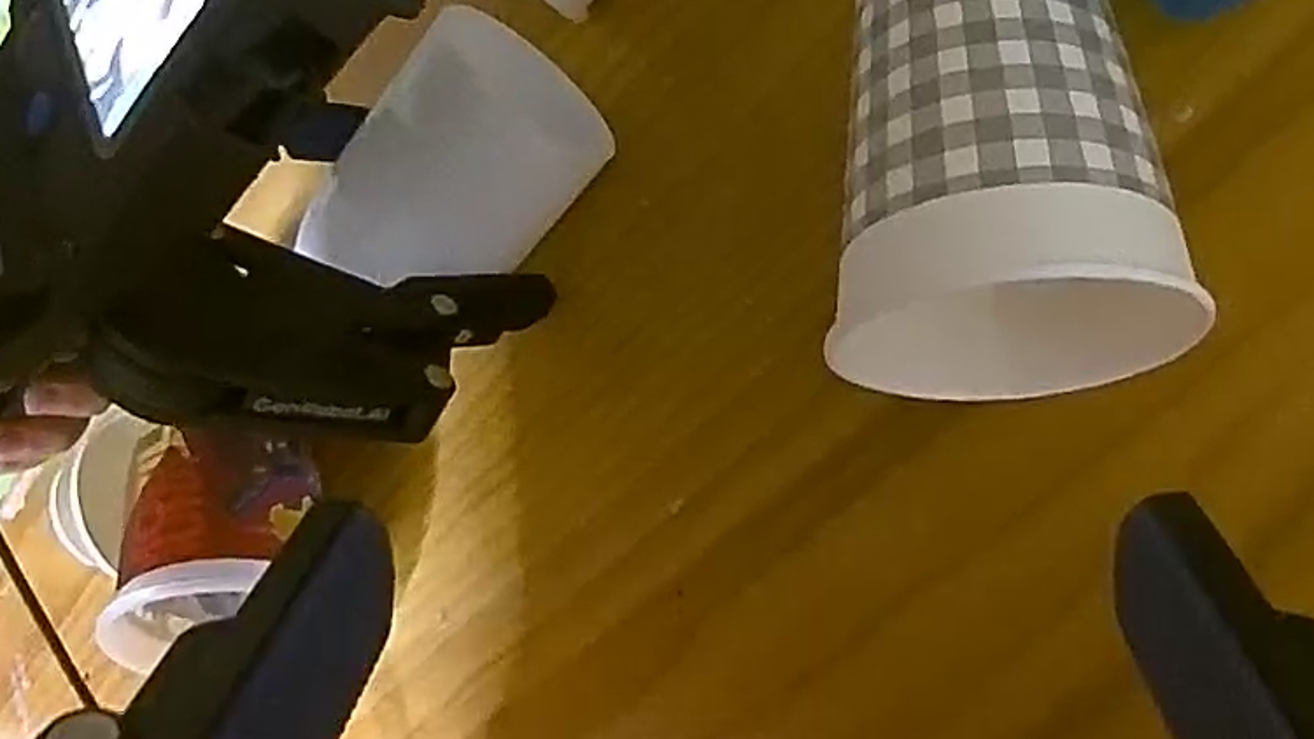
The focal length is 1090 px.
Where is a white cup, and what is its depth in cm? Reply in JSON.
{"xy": [1008, 242], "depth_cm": 16.7}
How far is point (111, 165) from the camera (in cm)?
17.9
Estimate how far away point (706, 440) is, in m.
0.27
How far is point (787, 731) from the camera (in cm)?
23.8
